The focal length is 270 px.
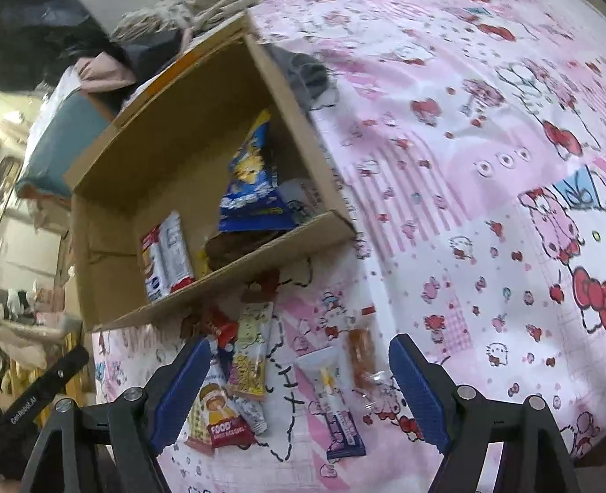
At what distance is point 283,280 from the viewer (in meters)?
0.240

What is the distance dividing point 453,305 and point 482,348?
0.040m

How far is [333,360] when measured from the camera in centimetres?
19.2

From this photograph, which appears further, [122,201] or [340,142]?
[122,201]

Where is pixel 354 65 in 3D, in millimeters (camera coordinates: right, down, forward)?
(63, -221, 273)

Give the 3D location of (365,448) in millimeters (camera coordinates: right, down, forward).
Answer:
(47, 147, 155)

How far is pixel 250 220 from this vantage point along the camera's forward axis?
22.9 centimetres

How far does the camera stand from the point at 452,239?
17.7 cm

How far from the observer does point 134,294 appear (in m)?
0.294

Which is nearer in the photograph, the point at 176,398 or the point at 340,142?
the point at 176,398

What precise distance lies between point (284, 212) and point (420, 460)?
0.722 ft

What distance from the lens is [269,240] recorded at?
0.815 ft

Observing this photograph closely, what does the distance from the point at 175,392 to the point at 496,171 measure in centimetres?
24.6

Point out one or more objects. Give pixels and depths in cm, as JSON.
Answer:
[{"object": "orange strip", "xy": [361, 356], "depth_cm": 18.4}, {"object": "blue-ended stick", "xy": [336, 409], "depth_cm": 17.8}]

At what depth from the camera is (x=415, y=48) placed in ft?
0.803

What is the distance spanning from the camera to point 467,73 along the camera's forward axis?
0.676ft

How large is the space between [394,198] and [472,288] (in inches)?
3.70

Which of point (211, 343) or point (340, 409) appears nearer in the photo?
point (340, 409)
